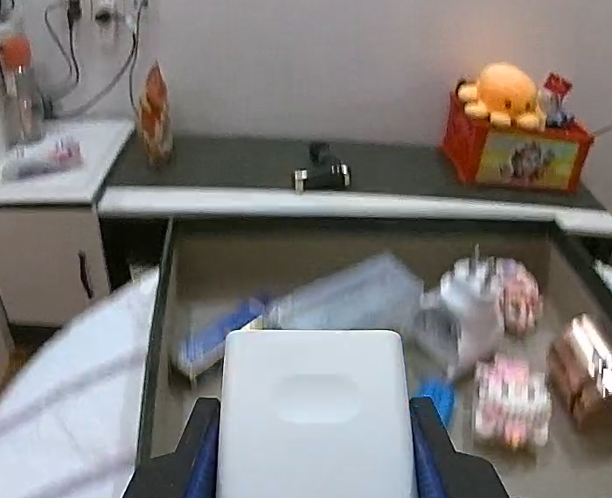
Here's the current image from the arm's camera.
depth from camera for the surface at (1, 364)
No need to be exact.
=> approx. 115 centimeters
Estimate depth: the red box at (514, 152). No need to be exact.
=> approx. 118 centimeters
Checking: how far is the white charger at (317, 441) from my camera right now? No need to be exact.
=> approx. 10 centimeters
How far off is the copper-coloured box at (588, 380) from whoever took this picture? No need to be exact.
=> approx. 27 centimeters
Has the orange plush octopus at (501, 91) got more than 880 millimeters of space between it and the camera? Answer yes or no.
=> yes
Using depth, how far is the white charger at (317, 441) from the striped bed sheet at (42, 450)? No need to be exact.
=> approx. 21 centimeters
